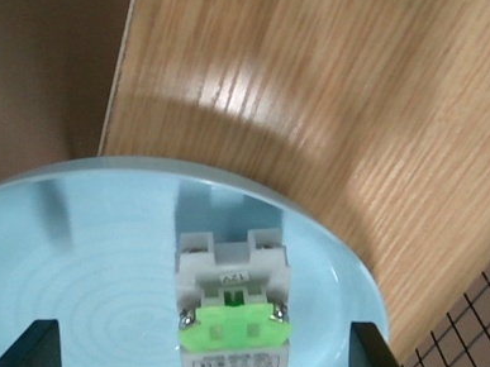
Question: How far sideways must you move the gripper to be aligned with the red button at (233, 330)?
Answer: 1.0cm right.

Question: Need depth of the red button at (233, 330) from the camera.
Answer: Approximately 15.6cm.

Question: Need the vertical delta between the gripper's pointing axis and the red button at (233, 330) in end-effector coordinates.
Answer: 1.0cm up.

